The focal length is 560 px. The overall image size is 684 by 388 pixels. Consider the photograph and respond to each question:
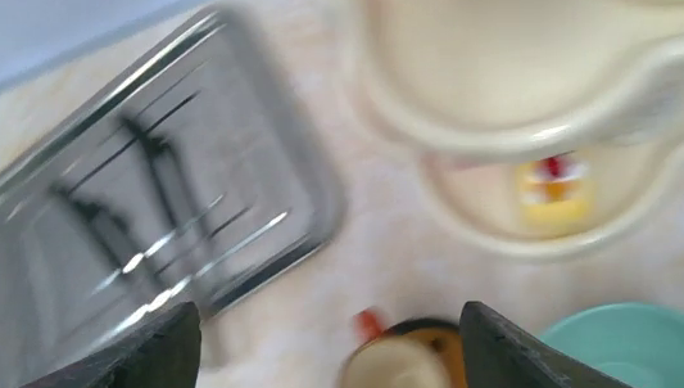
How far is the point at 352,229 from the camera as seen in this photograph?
39.4cm

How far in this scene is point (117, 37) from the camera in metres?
0.567

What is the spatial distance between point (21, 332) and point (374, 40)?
423 mm

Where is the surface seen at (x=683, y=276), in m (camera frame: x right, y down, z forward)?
(0.192, 0.046, 0.305)

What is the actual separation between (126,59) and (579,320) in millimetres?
472

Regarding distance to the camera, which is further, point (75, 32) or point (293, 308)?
point (75, 32)

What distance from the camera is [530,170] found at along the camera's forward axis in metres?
0.301

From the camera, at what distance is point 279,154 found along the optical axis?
438 mm

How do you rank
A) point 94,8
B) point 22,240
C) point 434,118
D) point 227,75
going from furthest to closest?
point 94,8 → point 22,240 → point 227,75 → point 434,118

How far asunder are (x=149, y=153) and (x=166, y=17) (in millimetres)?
146

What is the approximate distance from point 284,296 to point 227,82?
0.642ft

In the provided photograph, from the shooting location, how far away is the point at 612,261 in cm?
32.2

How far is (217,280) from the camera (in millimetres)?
424

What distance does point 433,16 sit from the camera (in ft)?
0.868

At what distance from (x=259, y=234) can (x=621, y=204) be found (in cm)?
24.8

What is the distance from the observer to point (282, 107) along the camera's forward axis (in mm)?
447

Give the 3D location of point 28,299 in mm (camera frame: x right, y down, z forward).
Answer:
(-284, 96, 496)

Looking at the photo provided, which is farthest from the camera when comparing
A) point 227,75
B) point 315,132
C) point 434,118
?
point 227,75

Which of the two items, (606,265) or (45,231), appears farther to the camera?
(45,231)

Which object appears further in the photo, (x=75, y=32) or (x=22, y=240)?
(x=75, y=32)

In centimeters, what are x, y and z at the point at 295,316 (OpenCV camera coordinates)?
(-3.3, 8.7, 39.0)

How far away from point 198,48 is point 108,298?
0.233 meters

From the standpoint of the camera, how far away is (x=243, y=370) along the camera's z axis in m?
0.393
